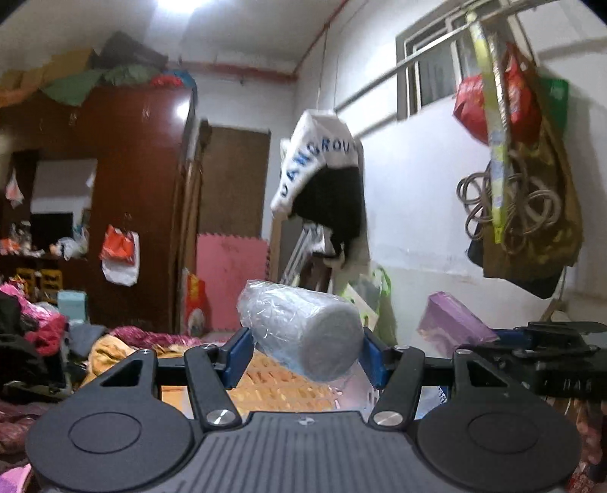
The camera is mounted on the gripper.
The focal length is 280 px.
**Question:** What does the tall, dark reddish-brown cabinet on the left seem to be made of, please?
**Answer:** It seems to be made of wood with a dark, glossy finish.

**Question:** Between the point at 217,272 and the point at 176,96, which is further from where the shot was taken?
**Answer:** point at 217,272

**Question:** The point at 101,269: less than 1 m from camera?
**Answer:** No.

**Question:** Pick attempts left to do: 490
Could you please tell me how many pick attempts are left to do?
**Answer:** 490 pick attempts

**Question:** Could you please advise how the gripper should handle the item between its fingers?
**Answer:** Please hold it with a gentle, steady grip so that its thin wrapping doesn't tear or slip.

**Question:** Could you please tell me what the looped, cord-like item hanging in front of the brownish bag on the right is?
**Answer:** A coiled rope or cable

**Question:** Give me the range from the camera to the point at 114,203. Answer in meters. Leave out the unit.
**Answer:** 1.95

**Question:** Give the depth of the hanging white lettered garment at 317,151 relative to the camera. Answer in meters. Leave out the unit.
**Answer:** 1.28

